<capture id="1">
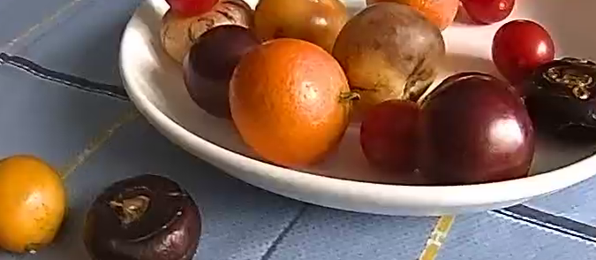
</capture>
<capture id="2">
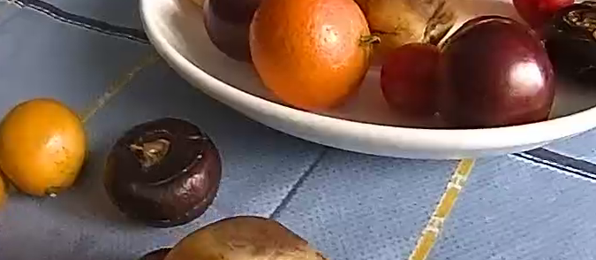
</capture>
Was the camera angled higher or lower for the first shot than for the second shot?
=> higher
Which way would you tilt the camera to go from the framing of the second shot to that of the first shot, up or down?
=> up
